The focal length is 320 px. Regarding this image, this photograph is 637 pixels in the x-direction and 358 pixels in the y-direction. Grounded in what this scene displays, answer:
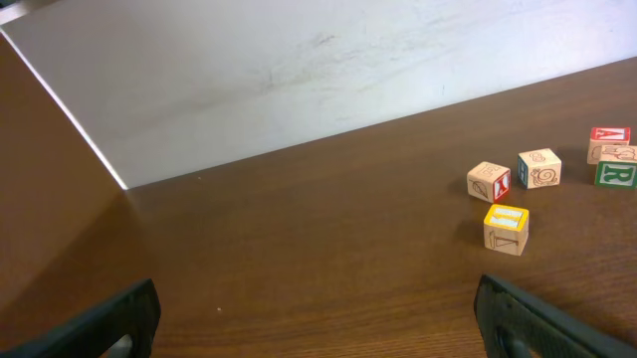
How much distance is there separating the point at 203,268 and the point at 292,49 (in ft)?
1.264

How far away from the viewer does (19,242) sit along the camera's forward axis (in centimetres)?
51.6

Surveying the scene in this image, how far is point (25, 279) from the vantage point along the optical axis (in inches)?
19.92

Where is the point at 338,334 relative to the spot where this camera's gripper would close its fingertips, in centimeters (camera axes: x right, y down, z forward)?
(1.7, 9.7, 17.6)

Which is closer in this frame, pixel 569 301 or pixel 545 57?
pixel 569 301

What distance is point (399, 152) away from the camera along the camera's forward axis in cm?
49.9

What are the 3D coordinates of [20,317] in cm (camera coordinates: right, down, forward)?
(-39.9, 18.4, 42.7)

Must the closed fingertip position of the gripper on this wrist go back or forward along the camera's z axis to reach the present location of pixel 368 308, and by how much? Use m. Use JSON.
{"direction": "forward", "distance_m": 0.189}

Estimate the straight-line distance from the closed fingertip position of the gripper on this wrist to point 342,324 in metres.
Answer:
0.206

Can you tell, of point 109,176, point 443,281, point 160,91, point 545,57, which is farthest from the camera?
point 109,176

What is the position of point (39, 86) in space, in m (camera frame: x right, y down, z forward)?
(-0.540, -0.180, 0.616)

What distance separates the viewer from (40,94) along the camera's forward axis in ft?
2.014

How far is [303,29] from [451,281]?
0.455 m

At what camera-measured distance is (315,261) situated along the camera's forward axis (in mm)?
354

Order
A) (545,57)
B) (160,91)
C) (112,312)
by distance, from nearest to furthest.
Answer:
(112,312) → (545,57) → (160,91)

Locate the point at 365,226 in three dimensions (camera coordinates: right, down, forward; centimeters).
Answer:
(5.4, 5.5, 37.8)

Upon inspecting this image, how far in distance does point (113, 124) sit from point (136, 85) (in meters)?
0.110

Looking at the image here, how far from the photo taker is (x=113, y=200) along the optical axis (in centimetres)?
68.3

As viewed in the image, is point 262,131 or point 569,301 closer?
point 569,301

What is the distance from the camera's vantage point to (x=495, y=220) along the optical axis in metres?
0.287

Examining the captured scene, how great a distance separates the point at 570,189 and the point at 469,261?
14.4cm

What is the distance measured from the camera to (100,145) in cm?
68.3

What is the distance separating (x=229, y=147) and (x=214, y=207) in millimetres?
179

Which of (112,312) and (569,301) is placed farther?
(569,301)

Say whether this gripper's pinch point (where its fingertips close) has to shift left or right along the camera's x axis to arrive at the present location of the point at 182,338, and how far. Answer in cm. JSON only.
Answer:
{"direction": "left", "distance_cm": 13.4}

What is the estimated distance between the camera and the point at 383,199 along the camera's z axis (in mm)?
411

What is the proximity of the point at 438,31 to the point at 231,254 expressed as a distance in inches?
18.76
